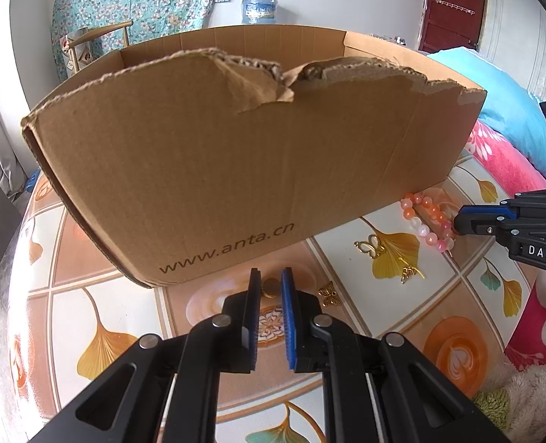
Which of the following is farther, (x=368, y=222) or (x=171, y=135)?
(x=368, y=222)

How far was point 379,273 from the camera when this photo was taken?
0.139 m

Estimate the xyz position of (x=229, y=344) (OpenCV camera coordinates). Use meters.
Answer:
(-0.015, 0.042, 0.071)

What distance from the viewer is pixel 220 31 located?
196 mm

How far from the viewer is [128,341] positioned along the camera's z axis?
0.103 m

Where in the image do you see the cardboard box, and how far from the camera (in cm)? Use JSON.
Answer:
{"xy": [229, 178], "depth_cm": 8.6}

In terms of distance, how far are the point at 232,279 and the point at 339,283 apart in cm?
6.4

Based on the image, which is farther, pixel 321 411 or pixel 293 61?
pixel 293 61

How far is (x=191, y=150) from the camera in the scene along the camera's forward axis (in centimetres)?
6.9

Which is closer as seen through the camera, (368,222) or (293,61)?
(368,222)

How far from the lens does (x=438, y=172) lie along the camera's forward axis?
0.588ft

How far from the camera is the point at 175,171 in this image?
7.3 cm

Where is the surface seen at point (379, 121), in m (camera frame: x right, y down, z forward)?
(0.050, -0.047, 0.094)

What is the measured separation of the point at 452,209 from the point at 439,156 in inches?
2.46

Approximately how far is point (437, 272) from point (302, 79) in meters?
0.158

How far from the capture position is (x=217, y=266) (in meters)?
0.131

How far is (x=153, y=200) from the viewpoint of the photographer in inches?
3.03

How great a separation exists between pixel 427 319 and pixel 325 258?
8.3 centimetres
